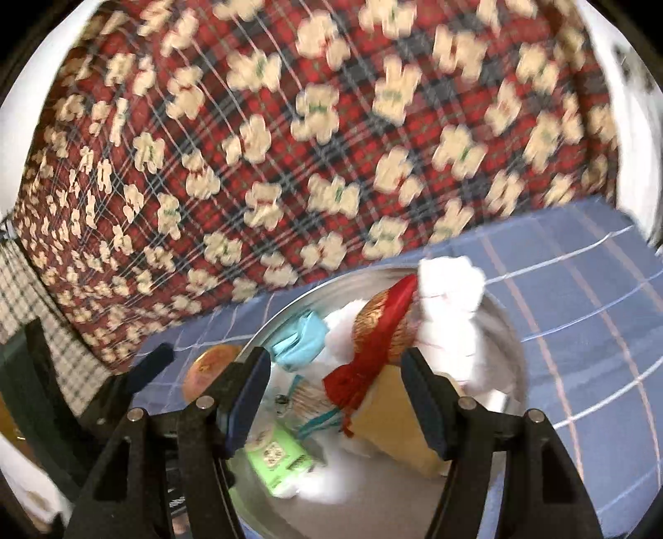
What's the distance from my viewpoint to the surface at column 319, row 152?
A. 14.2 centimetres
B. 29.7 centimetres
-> B
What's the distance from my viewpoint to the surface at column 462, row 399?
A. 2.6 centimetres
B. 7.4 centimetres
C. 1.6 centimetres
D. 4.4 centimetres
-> B
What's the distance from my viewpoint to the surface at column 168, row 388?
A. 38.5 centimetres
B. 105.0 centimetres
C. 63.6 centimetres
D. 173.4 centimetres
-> A
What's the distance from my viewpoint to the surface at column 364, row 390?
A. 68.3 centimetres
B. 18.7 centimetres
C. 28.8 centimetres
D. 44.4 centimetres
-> B
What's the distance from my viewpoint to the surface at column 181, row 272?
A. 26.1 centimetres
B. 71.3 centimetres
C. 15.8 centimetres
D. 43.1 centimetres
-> D
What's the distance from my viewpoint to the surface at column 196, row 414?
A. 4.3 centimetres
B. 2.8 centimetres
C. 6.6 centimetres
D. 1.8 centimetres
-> C
